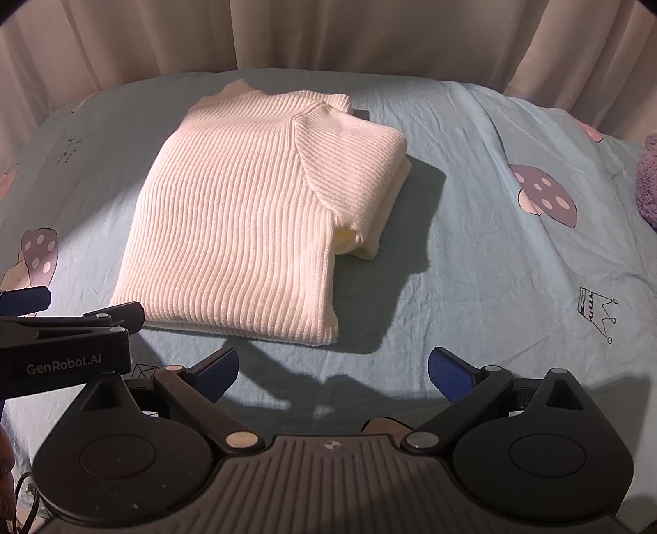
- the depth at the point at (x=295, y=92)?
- Roughly 0.298m
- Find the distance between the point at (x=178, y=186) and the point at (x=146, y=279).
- Roughly 0.078m
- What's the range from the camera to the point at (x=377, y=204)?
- Roughly 0.212m
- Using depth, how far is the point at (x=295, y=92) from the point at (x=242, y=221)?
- Roughly 0.198m
